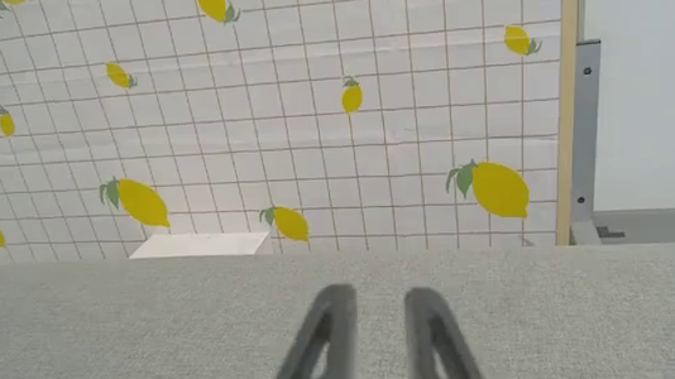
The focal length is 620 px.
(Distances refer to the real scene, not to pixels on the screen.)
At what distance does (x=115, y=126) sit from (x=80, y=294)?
2.011 feet

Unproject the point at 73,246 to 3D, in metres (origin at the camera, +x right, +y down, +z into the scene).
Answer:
(-0.466, 0.103, 1.122)

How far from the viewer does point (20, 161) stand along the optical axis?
3.534 ft

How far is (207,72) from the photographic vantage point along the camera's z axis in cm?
93.8

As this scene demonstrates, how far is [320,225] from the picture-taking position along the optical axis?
0.996m

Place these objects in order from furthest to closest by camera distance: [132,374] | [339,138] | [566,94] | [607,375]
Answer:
[339,138] → [566,94] → [132,374] → [607,375]

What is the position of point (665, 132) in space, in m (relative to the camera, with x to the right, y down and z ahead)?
(0.528, -0.092, 0.993)

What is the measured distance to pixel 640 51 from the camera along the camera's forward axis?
95.8cm

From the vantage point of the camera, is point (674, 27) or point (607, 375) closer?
point (607, 375)

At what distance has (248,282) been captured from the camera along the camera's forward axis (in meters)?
0.425

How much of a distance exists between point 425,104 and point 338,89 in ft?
0.411

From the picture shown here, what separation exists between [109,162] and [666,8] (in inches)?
35.17

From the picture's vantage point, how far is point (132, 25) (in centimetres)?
93.4

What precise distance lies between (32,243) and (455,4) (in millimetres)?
846

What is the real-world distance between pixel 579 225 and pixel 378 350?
77.5 centimetres

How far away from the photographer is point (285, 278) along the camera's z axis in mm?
421

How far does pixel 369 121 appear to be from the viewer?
2.984 ft

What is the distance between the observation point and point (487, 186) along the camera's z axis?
0.903 meters

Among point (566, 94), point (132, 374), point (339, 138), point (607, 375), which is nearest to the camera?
point (607, 375)

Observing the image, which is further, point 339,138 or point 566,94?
point 339,138

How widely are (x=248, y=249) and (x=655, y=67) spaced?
0.689 meters

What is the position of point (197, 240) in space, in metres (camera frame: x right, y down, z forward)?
(-0.225, 0.084, 1.027)
